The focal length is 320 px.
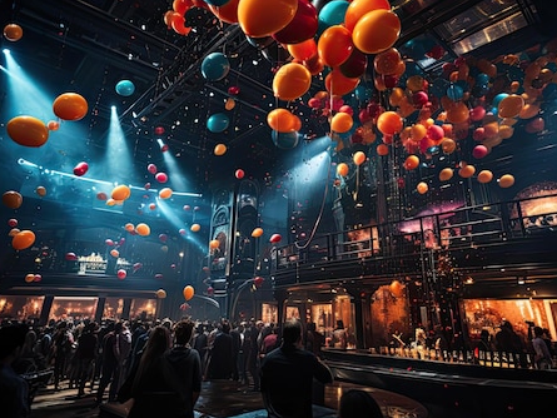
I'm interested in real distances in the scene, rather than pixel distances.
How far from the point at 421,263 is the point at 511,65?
6.09m

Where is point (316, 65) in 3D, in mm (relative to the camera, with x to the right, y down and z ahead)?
(610, -2309, 4982)

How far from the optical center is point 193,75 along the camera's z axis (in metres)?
8.76

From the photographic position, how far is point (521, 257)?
24.4 feet

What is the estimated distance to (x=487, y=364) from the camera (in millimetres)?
6060

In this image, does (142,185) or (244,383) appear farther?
(142,185)

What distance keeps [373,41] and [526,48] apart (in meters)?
9.73

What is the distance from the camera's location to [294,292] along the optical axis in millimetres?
14608

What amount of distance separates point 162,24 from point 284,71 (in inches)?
262

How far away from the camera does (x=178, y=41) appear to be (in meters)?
9.52

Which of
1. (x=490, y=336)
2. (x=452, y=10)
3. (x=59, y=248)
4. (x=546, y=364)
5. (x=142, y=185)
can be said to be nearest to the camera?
(x=546, y=364)

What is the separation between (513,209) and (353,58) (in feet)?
33.0

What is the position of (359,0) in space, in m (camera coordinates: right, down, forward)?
(1.08, -2.76, 4.02)

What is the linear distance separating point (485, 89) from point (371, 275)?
6049 mm

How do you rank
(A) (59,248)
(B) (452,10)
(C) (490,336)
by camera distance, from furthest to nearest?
(A) (59,248) → (C) (490,336) → (B) (452,10)

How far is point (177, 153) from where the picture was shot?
1906 centimetres

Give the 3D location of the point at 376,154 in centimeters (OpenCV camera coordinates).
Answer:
(420, -234, 1338)

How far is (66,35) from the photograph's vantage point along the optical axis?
949 centimetres

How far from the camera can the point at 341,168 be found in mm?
10088

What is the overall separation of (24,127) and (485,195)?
13.2 metres

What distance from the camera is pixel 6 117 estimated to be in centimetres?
1481

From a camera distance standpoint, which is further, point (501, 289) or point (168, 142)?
point (168, 142)

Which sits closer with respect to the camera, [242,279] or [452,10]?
[452,10]
